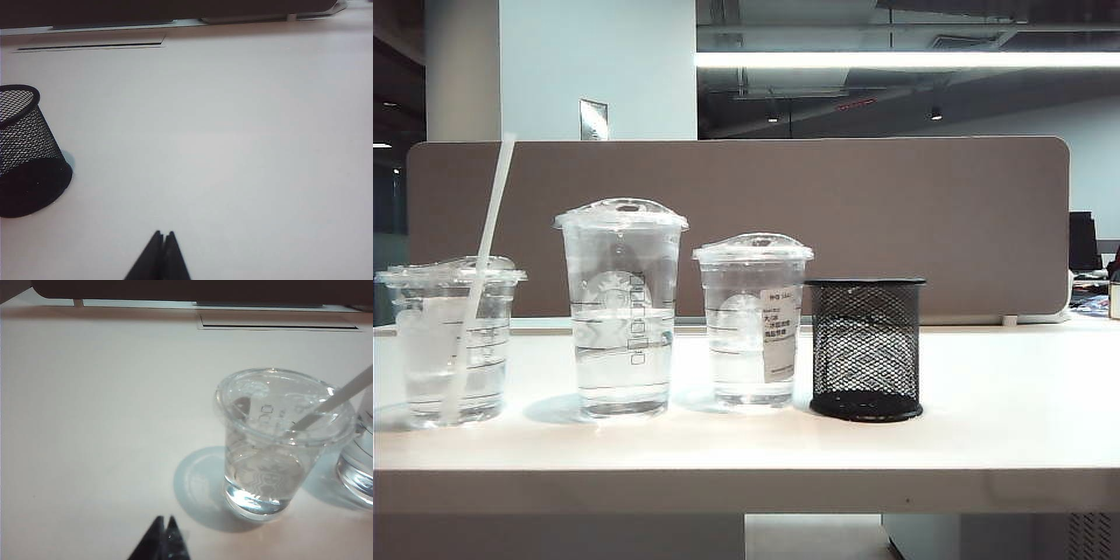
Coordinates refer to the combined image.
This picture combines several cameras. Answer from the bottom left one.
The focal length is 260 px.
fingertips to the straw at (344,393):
0.141 metres
